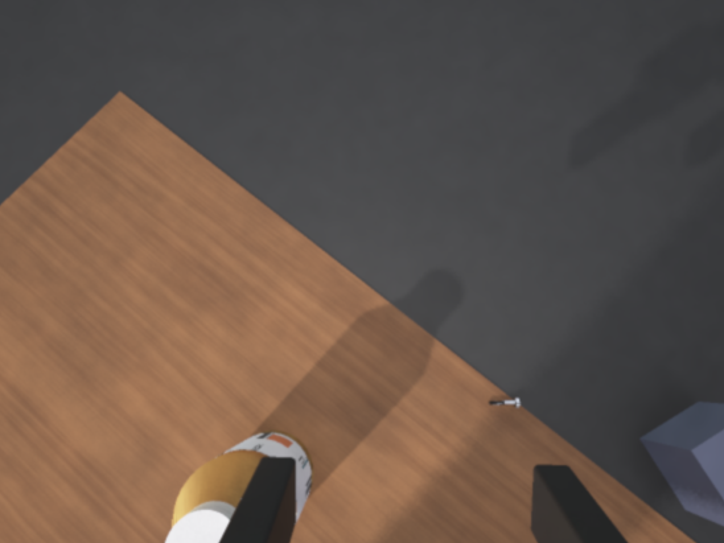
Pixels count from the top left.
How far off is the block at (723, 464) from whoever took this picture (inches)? The camera is 10.8 inches from the block at (723, 464).
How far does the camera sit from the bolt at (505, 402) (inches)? It's roughly 12.8 inches from the lens.
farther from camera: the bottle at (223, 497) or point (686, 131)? Probably point (686, 131).
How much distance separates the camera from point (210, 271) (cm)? Point (210, 271) sits about 35.2 centimetres away.
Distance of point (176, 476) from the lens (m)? Somewhere near 0.321 metres.
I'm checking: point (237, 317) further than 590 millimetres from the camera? nope
